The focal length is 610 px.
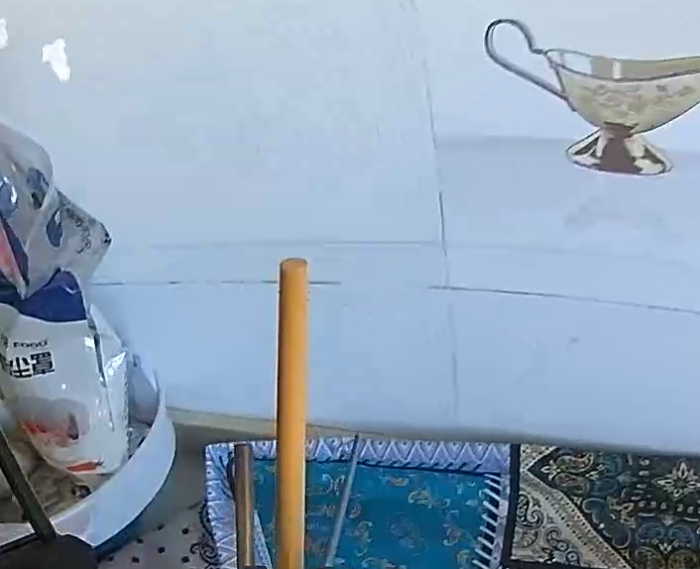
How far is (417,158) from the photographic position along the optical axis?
0.33 metres

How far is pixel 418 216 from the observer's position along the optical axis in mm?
350

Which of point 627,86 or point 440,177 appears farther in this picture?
point 440,177

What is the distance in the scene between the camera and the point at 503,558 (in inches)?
15.03

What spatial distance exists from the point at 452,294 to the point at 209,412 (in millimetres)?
240

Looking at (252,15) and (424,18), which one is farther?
(252,15)

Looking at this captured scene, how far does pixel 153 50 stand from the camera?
33.7 cm

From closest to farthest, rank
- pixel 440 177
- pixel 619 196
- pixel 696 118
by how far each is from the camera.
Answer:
pixel 696 118
pixel 619 196
pixel 440 177

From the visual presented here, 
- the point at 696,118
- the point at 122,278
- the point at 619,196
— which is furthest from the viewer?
the point at 122,278

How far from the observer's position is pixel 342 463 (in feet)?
1.48

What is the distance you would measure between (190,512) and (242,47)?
13.45 inches

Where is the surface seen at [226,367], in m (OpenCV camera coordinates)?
(-0.095, 0.063, 0.460)

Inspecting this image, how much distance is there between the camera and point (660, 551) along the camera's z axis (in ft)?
1.20

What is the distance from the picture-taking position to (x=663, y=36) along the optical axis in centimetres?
25.3

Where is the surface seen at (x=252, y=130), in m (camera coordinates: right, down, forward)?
(-0.054, -0.092, 0.351)

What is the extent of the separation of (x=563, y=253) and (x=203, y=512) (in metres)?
0.33

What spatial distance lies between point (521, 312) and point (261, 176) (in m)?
0.17

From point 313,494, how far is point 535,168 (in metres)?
0.30

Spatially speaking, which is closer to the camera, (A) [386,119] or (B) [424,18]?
(B) [424,18]

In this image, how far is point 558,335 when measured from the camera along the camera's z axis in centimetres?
35.8

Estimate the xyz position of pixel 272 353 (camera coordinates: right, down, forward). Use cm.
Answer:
(-5.6, 5.0, 43.9)

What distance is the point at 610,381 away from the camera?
14.22 inches

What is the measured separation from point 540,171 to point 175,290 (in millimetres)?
264
